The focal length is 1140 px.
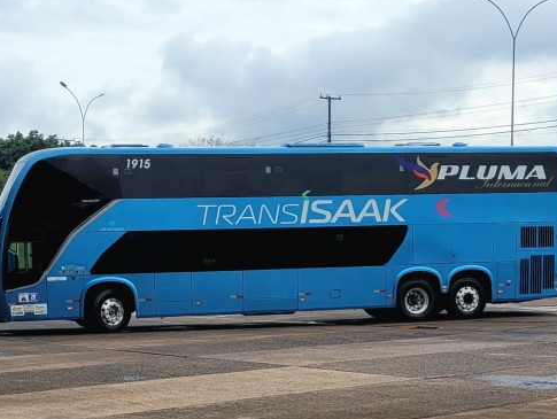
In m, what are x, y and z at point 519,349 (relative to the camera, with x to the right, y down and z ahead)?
(3.76, 2.19, 17.73)

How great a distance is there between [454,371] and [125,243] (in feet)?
35.4

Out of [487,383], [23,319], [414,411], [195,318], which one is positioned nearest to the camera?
[414,411]

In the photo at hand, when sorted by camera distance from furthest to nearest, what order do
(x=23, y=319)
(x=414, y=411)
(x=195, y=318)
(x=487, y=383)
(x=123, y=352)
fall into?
(x=195, y=318) > (x=23, y=319) > (x=123, y=352) > (x=487, y=383) > (x=414, y=411)

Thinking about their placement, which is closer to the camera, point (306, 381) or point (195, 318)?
point (306, 381)

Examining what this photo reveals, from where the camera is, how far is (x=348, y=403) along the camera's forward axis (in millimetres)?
11735

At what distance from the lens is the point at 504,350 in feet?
57.7

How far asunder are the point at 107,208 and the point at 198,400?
1208 centimetres

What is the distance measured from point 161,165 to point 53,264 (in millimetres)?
3071

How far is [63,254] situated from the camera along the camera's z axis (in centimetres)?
2348

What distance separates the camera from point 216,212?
24.4 metres

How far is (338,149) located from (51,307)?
7140mm

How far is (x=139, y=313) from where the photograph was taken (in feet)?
78.4

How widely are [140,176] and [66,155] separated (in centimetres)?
162

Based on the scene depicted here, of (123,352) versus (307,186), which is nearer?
(123,352)

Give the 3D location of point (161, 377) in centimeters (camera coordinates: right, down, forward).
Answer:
(-149, 214, 1445)

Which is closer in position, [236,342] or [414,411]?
[414,411]

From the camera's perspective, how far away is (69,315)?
23.5 metres

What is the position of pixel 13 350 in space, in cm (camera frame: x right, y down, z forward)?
(-452, 241, 1930)

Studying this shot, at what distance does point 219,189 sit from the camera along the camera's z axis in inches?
963

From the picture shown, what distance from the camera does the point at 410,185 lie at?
25.7m

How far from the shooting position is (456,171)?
2605cm

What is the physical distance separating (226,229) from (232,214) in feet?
1.16
